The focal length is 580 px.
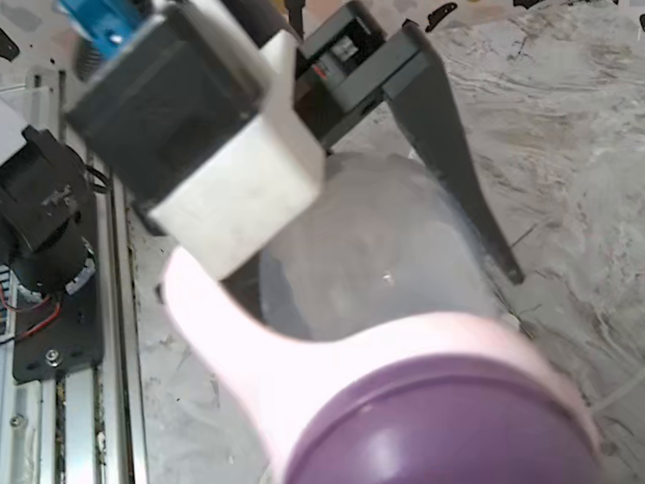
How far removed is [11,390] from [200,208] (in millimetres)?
457

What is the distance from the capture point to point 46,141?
45.0cm

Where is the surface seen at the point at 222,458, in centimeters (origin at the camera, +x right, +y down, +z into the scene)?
(-7.7, 15.2, 45.8)

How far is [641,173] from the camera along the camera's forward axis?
623 millimetres

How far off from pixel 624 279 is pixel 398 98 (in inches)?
18.15

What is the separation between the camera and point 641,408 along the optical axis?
1.553 feet

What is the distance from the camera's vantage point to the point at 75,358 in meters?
0.499

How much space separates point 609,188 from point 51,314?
56.3cm

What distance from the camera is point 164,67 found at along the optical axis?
0.107 metres

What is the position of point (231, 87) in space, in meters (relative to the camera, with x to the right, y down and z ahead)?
(-0.017, -0.028, 0.109)

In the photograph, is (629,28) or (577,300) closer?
(577,300)

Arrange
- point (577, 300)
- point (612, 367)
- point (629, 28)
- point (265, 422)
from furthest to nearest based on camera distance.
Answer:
1. point (629, 28)
2. point (577, 300)
3. point (612, 367)
4. point (265, 422)

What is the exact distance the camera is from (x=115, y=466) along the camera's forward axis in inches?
17.95

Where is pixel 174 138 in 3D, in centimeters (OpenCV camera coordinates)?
(-2.8, -1.9, 11.1)

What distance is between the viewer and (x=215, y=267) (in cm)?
12.0

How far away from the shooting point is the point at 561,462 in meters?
0.101

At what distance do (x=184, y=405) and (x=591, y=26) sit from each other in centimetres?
70.6

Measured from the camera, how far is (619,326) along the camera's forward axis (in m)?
0.517

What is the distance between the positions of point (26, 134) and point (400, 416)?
425 mm

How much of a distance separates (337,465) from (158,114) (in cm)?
6.7

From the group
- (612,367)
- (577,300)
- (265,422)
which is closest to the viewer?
(265,422)

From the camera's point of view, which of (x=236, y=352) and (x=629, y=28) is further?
(x=629, y=28)
